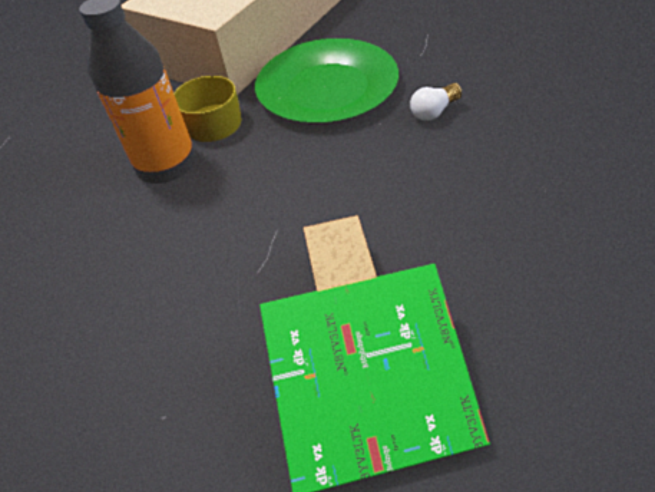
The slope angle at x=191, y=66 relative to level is 90°.
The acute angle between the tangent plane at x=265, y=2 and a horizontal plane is 89°.
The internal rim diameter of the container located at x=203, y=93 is 0.059 meters.
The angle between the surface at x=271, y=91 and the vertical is 75°.
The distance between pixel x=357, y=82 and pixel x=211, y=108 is 0.155 meters.
